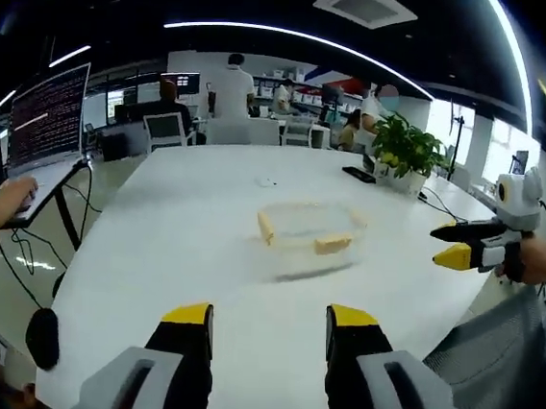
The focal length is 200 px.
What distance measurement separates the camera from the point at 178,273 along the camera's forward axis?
28.1 cm

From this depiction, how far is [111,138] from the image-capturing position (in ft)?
10.223

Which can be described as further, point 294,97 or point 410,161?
point 294,97

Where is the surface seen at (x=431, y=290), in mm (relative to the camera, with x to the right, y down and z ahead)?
(311, 164, 281)

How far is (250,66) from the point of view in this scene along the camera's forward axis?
471.1 cm

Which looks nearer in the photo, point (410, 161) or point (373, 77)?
point (410, 161)

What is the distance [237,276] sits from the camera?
0.294 meters

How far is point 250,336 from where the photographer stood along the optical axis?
0.208m

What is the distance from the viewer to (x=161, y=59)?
380.0 cm

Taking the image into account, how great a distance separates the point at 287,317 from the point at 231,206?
307 mm

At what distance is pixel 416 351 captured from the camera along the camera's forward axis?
0.175 metres

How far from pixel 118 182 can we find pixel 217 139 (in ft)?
7.368

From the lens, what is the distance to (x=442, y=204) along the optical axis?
0.734 m

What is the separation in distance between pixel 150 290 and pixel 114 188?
2.768m

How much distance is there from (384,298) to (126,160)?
14.654ft

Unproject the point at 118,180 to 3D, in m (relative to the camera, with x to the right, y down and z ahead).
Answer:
(-2.297, -0.378, 2.384)

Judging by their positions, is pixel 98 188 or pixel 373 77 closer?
pixel 98 188
